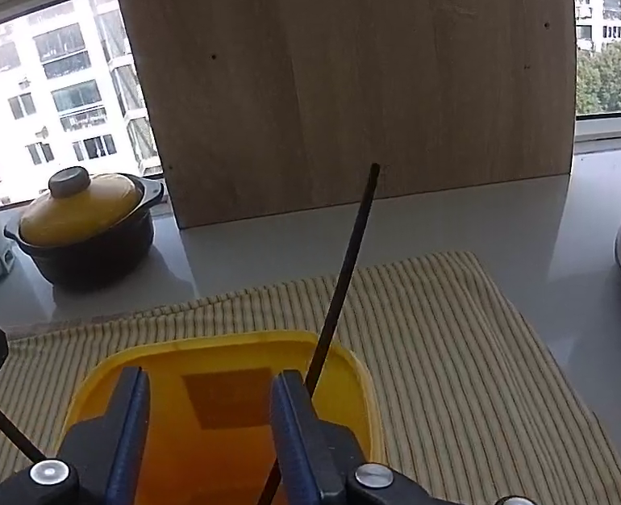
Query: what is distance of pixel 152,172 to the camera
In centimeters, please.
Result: Close to 68.6cm.
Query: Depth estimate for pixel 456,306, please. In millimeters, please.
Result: Maybe 447mm.
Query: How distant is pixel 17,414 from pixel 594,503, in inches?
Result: About 18.9in.
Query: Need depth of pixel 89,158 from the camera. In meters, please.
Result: I'd estimate 0.660m.
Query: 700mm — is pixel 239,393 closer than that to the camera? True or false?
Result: true
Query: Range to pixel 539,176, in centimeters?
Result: The depth is 64.1cm.
